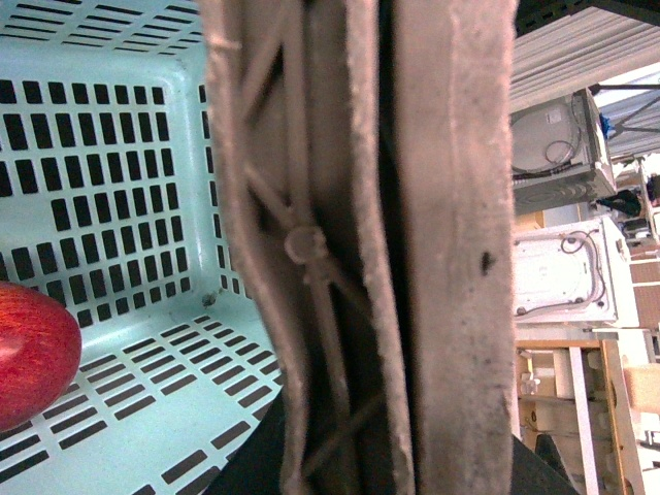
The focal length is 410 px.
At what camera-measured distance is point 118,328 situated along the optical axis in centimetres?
30.5

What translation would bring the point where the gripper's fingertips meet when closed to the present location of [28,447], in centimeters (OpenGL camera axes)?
(-17.2, -8.4, -11.9)

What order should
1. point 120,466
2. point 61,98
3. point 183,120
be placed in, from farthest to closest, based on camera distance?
point 183,120 > point 61,98 > point 120,466

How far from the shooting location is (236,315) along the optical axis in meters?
0.324

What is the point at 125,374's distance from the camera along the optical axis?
27.2 cm

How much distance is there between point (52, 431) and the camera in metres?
0.230

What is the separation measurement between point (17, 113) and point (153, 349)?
17.1cm

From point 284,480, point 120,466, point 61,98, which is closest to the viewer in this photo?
point 284,480

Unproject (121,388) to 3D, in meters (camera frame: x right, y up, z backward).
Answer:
(-0.133, -0.087, -0.261)

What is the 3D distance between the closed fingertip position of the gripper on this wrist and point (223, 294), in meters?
0.264

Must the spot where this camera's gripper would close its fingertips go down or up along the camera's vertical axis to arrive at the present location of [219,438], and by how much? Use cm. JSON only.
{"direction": "down", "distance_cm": 8.2}

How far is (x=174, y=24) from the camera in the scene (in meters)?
0.232

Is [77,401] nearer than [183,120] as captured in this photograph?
Yes

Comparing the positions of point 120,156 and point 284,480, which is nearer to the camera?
point 284,480

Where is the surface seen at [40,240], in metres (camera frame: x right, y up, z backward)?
(-0.185, 0.008, -0.262)

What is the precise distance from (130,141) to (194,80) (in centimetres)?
6.5

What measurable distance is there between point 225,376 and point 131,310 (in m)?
0.101

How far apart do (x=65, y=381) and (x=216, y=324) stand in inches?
4.61

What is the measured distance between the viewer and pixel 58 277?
0.903ft

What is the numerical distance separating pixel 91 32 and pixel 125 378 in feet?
0.689

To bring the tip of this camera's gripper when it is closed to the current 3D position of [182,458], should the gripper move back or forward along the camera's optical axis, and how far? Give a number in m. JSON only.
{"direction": "forward", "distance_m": 0.113}

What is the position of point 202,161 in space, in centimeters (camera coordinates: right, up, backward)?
(-10.0, 7.2, -32.4)

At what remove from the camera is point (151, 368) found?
27.7cm

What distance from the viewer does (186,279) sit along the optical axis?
0.341 m

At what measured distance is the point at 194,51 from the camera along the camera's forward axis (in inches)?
11.05

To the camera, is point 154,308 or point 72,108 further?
point 154,308

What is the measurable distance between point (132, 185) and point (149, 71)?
8.0 centimetres
